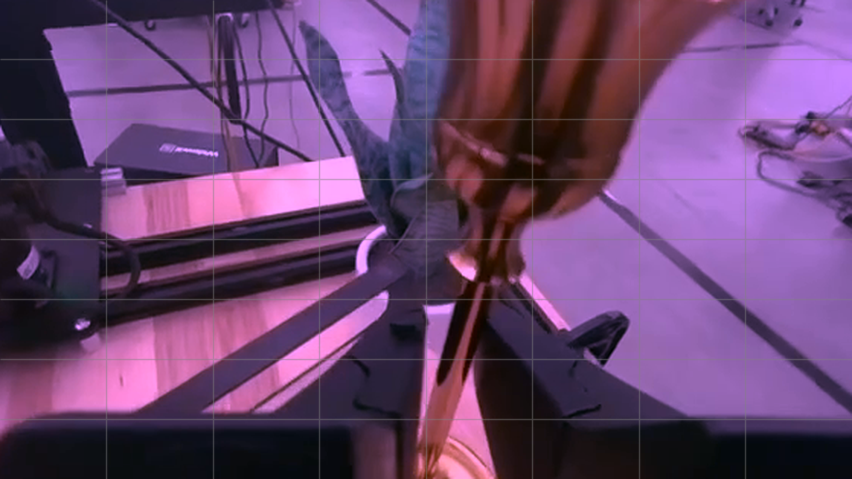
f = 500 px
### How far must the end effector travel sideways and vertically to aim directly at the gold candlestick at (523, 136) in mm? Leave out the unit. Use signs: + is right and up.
[6, 44]

